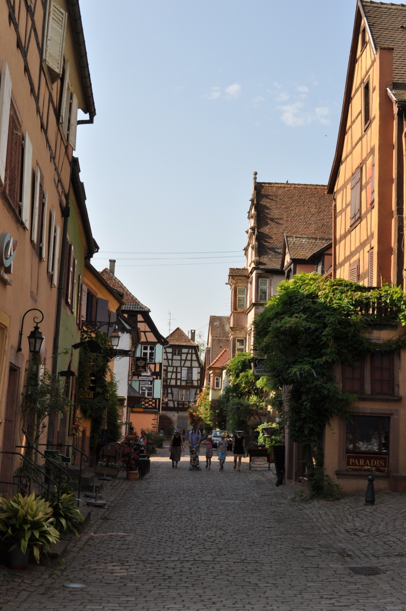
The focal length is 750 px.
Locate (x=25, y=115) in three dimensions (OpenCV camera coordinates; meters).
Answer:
(-2.54, -2.73, 10.74)

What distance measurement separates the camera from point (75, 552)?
419 inches

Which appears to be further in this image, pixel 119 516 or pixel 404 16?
pixel 404 16

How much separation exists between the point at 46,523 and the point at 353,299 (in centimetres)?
1211

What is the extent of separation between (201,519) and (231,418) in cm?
2933

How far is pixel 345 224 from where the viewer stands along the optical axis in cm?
2636

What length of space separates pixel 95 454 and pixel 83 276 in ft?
21.8

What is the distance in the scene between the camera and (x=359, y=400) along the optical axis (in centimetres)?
1944

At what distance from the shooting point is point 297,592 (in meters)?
8.62

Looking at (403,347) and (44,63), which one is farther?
(403,347)

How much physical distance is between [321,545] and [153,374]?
1971 inches

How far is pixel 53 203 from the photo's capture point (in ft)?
48.5

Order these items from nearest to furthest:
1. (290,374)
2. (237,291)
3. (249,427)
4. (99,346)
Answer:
(290,374) → (99,346) → (249,427) → (237,291)

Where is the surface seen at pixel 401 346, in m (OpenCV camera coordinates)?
(5.15, 1.07, 19.41)

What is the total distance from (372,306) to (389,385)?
211 cm

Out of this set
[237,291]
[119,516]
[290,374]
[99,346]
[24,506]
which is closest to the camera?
[24,506]

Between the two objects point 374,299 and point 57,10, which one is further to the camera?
point 374,299

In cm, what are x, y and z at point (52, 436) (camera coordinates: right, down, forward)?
(-330, 287, 1641)

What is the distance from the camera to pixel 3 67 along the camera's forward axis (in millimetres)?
8555

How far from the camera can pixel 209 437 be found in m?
30.8

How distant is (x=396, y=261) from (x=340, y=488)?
6.66 m

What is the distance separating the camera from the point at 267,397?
4303 centimetres

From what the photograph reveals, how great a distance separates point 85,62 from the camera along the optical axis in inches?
683
